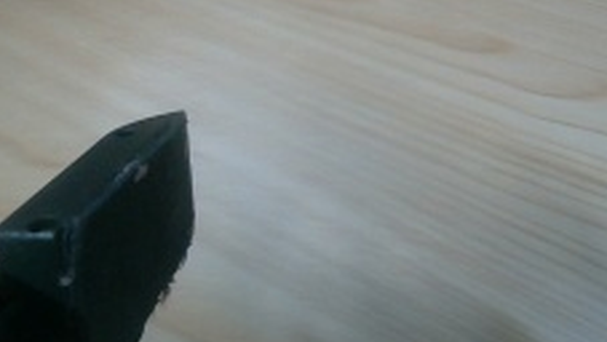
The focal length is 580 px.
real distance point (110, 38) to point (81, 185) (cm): 11.6
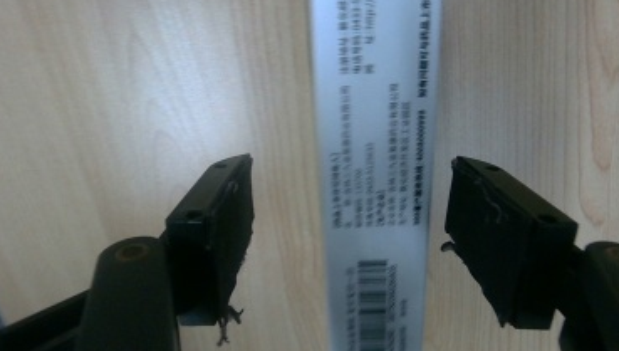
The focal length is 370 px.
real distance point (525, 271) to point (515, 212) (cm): 1.2
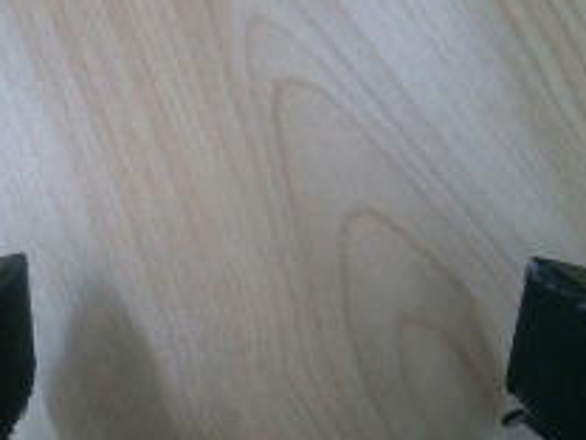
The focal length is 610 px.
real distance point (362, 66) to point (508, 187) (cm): 3.6
